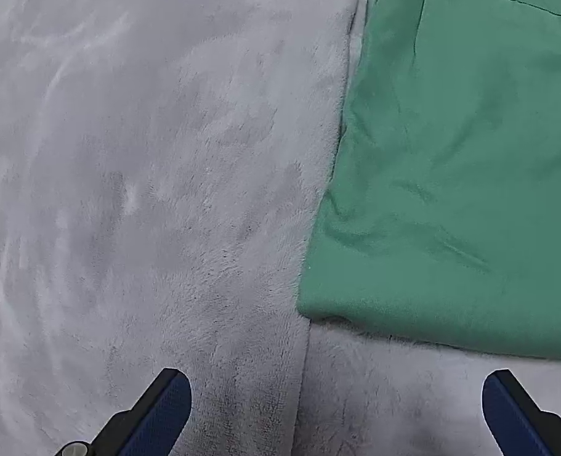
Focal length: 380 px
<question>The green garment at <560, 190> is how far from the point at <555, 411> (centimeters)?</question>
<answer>12.4 cm</answer>
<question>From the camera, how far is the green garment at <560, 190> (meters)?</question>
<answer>0.170 m</answer>
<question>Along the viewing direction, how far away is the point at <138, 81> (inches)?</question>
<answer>8.3 in</answer>
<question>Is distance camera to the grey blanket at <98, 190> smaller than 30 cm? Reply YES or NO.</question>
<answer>YES</answer>
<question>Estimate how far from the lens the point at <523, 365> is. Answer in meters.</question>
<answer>0.159 m</answer>
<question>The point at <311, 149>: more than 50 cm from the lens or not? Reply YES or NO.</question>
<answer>NO</answer>
